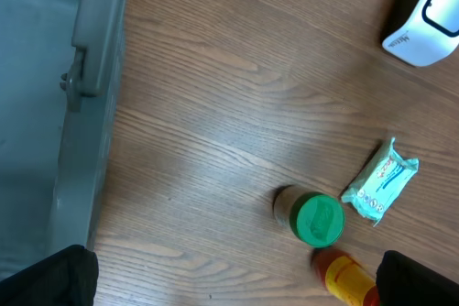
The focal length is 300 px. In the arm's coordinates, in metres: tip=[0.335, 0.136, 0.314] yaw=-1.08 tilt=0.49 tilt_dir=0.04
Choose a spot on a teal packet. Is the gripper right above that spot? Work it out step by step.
Teal packet: at (375, 189)
Where the gripper would land: (179, 177)
Gap right in the image ≈ 0.284 m
Gap up in the image ≈ -0.017 m
Image right, in the arm's axes = (cos(yaw), sin(yaw)) = (cos(-1.08), sin(-1.08)) = (0.471, -0.882)
Image up, in the arm's axes = (-sin(yaw), cos(yaw)) = (0.882, 0.471)
Move = gap right × image right + gap up × image up = 0.284 × (0.471, -0.882) + (-0.017) × (0.882, 0.471) = (0.119, -0.258) m
New position = tip + move = (0.335, 0.136) + (0.119, -0.258) = (0.454, -0.122) m
Length of the move = √(0.119² + (-0.258)²) = 0.284 m
Lined up (within 0.02 m)? 0.284 ≥ 0.02, so no
